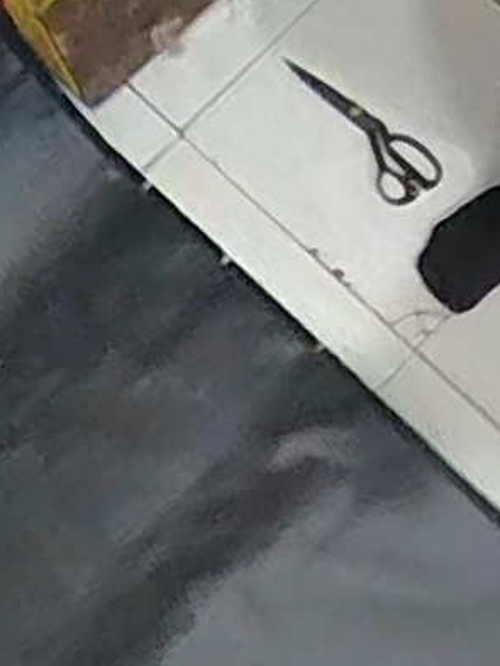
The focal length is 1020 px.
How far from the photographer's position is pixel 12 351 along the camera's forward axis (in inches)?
47.49

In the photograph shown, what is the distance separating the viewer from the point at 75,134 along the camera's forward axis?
1.235m

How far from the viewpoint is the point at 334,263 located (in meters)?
1.218

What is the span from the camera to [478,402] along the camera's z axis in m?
1.168

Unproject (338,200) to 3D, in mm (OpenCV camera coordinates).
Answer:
(108, -160, 1240)

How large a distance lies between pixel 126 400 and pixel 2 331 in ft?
0.558

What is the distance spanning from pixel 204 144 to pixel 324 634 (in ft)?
1.984

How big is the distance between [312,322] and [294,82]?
1.022 ft

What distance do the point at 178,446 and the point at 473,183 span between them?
1.533 ft

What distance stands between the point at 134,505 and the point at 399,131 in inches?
21.69

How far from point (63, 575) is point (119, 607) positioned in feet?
0.238

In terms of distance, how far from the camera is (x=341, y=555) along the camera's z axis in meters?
1.158

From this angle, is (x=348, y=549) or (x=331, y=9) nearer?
(x=348, y=549)

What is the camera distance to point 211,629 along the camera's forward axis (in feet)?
3.764

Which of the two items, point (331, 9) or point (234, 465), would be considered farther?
point (331, 9)

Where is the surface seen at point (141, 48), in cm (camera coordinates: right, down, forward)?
(-13.3, -35.0, 126.6)

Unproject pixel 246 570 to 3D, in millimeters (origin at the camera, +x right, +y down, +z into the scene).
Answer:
(-4, 271, 1157)

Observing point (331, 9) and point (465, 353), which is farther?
point (331, 9)

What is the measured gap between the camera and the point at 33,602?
44.77 inches

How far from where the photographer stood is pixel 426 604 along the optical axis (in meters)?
1.145

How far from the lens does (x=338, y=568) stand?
115.6 cm
